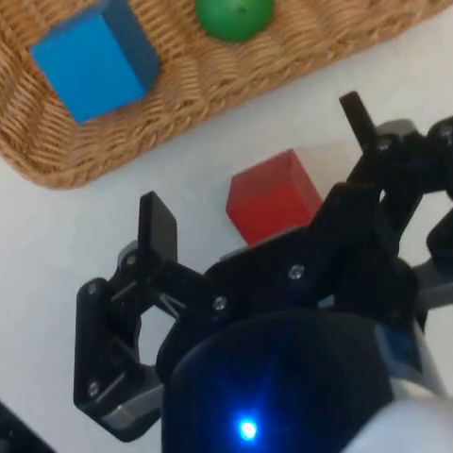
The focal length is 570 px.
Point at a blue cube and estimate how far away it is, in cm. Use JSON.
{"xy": [99, 61], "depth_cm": 32.2}
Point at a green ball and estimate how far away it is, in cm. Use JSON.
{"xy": [235, 21], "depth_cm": 32.3}
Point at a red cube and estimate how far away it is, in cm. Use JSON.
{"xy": [273, 197], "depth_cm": 37.1}
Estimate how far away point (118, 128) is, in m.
0.37
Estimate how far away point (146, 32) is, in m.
0.36
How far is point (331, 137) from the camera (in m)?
0.39
